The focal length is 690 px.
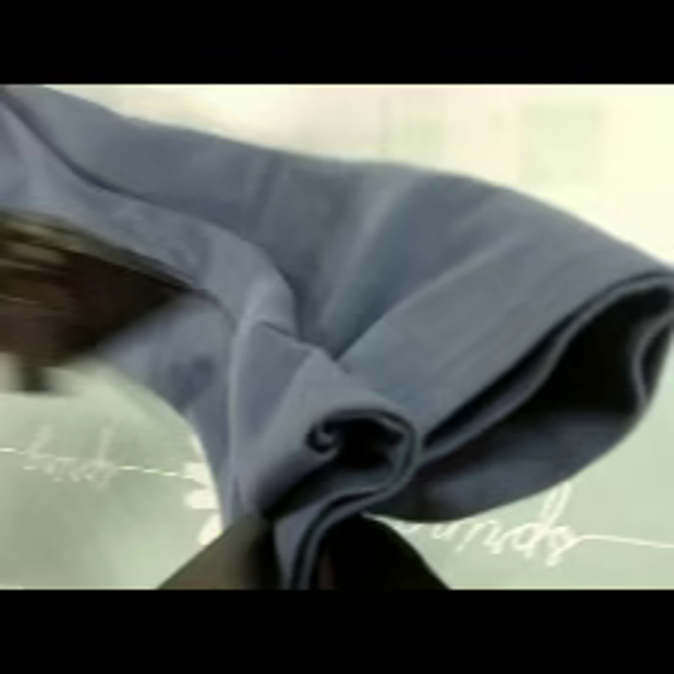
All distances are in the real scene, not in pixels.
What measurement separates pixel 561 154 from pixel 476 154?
0.138ft

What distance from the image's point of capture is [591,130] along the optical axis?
13.13 inches

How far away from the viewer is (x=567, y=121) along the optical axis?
1.110 ft

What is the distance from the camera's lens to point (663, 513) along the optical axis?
0.33m

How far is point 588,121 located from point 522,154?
0.107ft

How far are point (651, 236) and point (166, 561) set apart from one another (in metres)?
0.35

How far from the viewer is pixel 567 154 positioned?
34.0 cm

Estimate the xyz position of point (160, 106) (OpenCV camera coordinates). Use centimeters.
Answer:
(-8.6, -17.5, 45.1)

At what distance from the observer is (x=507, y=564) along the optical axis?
364 mm

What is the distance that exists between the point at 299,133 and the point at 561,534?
0.27m

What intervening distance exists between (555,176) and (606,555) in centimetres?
19.0

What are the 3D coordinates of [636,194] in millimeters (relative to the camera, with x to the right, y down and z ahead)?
(162, -85, 327)

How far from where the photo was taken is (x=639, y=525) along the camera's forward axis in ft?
1.10

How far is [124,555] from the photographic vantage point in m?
0.49

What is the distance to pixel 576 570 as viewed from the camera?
34.7 centimetres

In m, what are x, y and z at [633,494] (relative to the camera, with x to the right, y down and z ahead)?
(0.165, 0.058, 0.335)

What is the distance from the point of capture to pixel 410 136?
1.240ft
